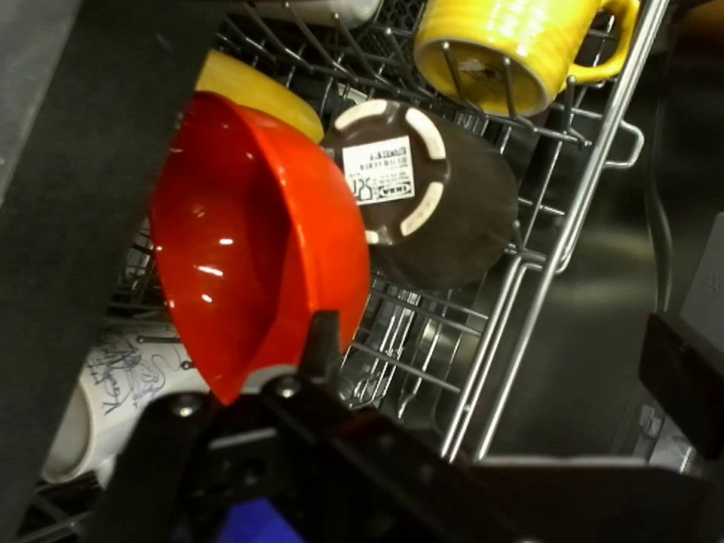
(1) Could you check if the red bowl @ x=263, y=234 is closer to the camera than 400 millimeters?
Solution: yes
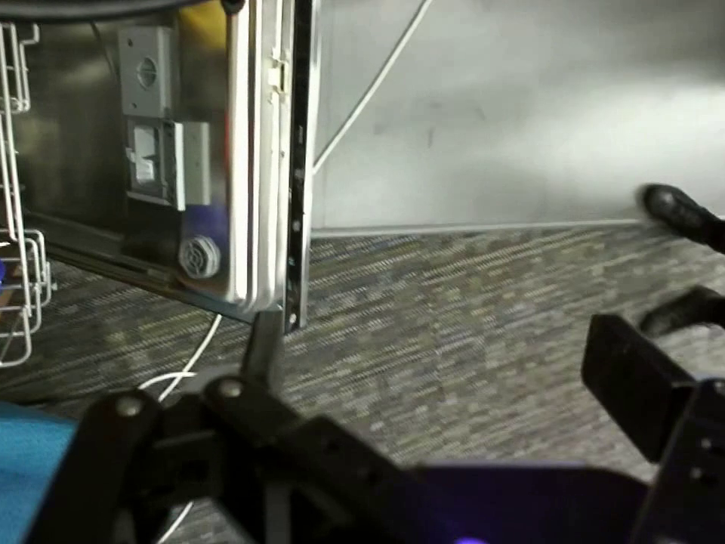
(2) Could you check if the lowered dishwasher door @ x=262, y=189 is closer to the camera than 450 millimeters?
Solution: no
